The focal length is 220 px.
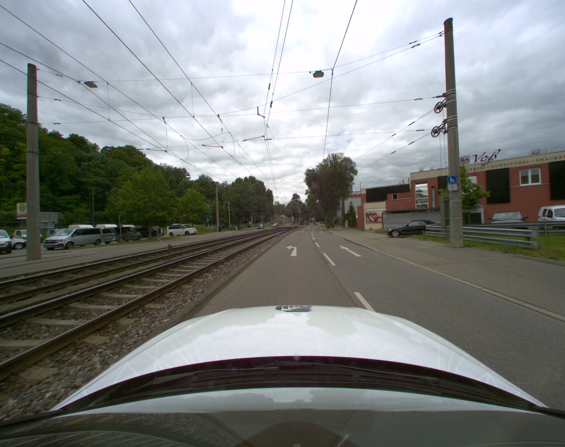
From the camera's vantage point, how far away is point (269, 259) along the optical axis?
9.10 metres

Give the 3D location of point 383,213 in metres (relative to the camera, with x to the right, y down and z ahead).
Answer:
(12.10, -1.23, 26.07)

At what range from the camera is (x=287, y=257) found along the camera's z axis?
9.54 m

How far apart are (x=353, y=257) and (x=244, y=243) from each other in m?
10.1

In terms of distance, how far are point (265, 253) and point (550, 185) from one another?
89.9 ft

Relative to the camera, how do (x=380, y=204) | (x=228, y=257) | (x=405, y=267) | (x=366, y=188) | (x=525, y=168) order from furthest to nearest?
(x=366, y=188) → (x=380, y=204) → (x=525, y=168) → (x=228, y=257) → (x=405, y=267)

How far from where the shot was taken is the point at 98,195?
231 ft

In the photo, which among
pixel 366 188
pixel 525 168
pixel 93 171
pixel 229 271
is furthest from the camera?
pixel 93 171

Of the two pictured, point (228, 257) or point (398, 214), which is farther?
point (398, 214)

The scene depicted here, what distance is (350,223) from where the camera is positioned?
4719 cm

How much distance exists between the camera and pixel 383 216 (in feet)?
85.6

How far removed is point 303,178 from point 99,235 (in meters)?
37.0

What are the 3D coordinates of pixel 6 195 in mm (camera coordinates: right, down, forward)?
(-67210, -6745, 56664)

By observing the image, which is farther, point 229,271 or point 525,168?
point 525,168

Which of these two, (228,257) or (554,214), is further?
(554,214)

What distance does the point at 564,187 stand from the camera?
18896 mm

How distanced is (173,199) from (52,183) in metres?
60.6

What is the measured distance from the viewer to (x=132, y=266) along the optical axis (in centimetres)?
862

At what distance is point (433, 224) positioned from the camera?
16204 millimetres

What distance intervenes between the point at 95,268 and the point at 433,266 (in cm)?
1216

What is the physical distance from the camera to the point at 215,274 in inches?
261

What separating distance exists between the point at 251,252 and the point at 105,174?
91216 millimetres

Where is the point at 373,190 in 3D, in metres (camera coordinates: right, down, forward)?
(15.87, -5.62, 37.67)
